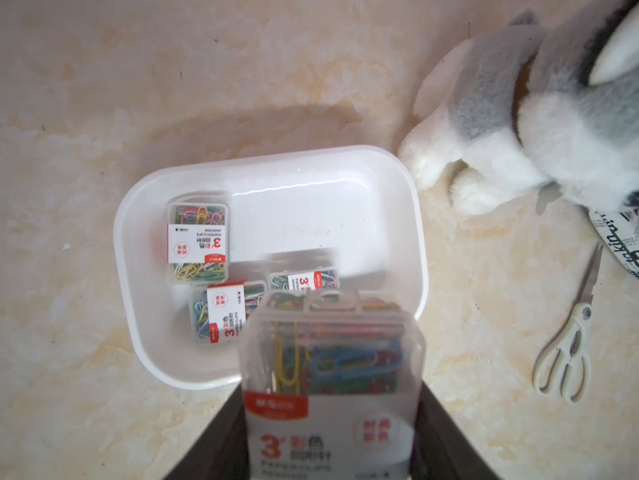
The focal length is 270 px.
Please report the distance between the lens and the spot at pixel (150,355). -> 21.3 centimeters
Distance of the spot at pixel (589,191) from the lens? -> 16.5 centimeters
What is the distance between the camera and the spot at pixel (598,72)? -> 12.6 centimeters
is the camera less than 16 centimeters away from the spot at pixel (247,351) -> Yep
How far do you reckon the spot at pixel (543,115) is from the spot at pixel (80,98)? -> 37.4 centimeters
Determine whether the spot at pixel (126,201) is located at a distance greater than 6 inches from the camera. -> Yep
